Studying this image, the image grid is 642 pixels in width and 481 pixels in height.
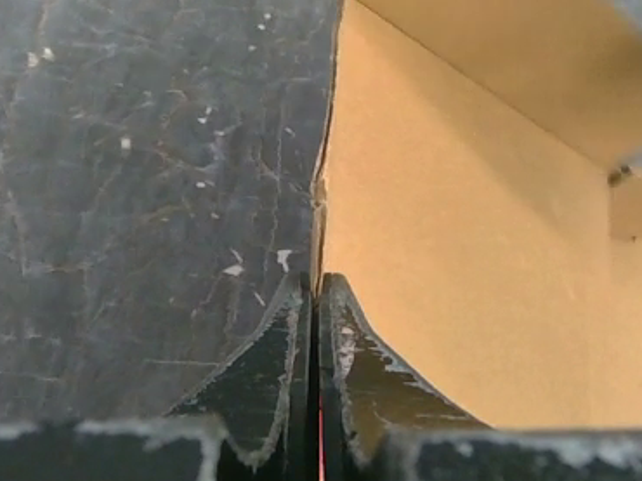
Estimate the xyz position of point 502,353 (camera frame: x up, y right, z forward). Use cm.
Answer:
(-4.2, 6.8, 25.5)

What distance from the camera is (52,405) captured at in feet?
0.902

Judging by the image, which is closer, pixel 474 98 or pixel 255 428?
pixel 255 428

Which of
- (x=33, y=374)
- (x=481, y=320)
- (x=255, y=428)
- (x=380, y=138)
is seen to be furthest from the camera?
(x=33, y=374)

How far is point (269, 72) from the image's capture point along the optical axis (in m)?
0.335

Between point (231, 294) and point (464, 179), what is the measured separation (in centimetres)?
11.9

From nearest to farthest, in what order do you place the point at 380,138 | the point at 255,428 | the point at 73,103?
the point at 255,428 → the point at 380,138 → the point at 73,103

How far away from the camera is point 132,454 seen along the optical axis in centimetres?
3.4

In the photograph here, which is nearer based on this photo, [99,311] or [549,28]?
[549,28]

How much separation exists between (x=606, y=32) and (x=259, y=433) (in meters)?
0.235

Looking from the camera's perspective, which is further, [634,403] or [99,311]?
[634,403]

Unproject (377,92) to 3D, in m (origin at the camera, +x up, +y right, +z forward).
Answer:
(0.051, 0.019, 0.230)

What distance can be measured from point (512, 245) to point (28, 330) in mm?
197

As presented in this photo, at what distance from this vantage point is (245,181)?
0.321 metres

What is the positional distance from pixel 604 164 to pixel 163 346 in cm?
21.8

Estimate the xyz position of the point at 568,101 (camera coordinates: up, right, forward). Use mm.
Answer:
(58, 104, 280)

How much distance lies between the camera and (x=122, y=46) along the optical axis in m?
0.309

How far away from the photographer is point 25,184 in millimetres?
284

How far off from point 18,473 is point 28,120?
0.285 meters

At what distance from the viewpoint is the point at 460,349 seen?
240mm

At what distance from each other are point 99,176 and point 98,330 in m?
0.067

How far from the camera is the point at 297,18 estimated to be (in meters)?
0.347

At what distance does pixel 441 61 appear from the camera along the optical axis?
25.6 centimetres
